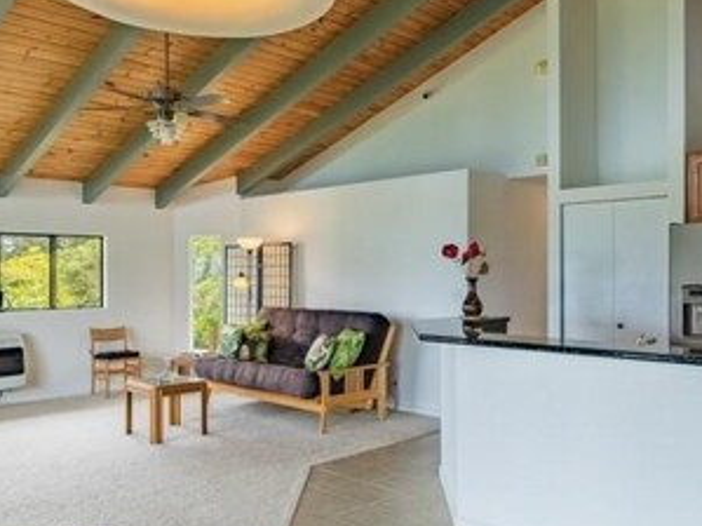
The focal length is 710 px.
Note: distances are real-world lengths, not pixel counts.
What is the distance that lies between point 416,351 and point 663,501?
4363 millimetres

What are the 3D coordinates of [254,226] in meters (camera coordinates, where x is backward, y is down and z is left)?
(-9.61, -0.49, 1.25)

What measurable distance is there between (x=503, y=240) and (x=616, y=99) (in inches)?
71.9

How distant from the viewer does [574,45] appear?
6141mm

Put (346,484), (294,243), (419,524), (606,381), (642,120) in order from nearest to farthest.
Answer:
1. (606,381)
2. (419,524)
3. (346,484)
4. (642,120)
5. (294,243)

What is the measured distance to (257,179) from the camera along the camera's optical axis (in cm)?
944

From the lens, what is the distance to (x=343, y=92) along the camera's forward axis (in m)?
7.85

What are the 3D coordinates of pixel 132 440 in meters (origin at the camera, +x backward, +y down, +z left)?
(-6.57, 1.56, 1.91)

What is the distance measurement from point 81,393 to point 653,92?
7394 millimetres

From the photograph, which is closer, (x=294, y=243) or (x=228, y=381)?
(x=228, y=381)

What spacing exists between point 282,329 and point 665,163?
15.2 feet

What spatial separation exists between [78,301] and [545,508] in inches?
287

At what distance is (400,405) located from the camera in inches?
301

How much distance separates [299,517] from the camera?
4.43 m

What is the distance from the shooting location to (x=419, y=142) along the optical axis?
8.12 metres

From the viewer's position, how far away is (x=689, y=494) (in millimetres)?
3086

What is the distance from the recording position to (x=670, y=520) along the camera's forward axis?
3.15 metres

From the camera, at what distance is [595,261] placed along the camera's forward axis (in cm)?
598

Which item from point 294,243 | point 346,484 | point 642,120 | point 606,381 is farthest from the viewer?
point 294,243

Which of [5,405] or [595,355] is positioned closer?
[595,355]

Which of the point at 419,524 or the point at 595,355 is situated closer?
the point at 595,355

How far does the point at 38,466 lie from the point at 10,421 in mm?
2024

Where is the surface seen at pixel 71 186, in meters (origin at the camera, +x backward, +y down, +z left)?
(-9.23, -0.96, 3.45)
